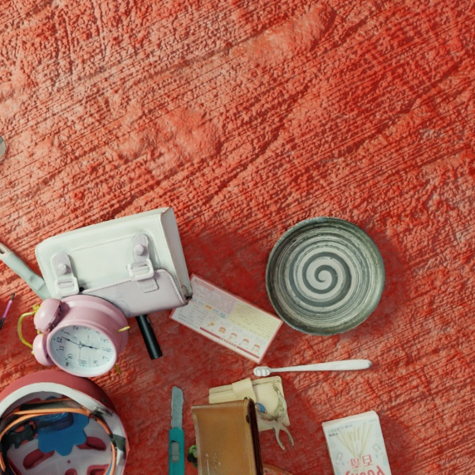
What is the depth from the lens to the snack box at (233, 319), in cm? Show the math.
Opposite edges: (174, 309), (264, 355)
Actual size parallel to the image plane ≈ 15.4 cm
Apparent size = √((264 − 174)² + (355 − 309)²) = 101 px
Focal length ≈ 760 px
Depth = focal length × actual size / apparent size = 760 × 15.4 / 101 = 115.9 cm
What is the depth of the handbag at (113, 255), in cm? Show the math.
Opposite edges: (47, 289), (184, 255)
Actual size parallel to the image plane ≈ 20.4 cm
Apparent size = √((184 − 47)² + (289 − 255)²) = 141 px
Depth = focal length × actual size / apparent size = 760 × 20.4 / 141 = 110.0 cm
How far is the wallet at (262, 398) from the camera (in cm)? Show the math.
Opposite edges: (208, 403), (286, 403)
Actual size parallel to the image plane ≈ 12.0 cm
Apparent size = 286 − 208 = 78 px
Depth = focal length × actual size / apparent size = 760 × 12.0 / 78 = 116.9 cm
